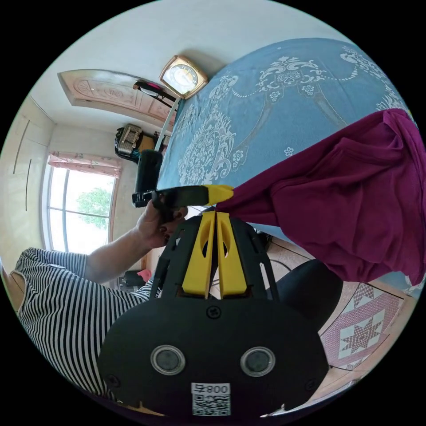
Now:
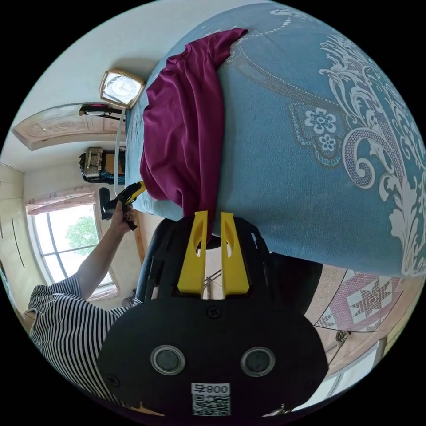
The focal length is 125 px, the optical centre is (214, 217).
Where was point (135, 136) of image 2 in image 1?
[187, 125]
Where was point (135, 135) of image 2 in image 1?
[187, 124]
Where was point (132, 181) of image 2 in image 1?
[173, 164]
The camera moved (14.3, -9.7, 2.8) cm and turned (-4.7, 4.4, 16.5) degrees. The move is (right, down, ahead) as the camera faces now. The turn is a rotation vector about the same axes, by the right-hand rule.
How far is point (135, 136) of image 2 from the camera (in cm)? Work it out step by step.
Same point in image 1: (187, 125)
Lens distortion: too large to triangulate
Estimated depth ≈ 82.0 cm
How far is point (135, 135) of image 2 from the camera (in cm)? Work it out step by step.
Same point in image 1: (187, 124)
Lens distortion: too large to triangulate
Estimated depth ≈ 81.7 cm
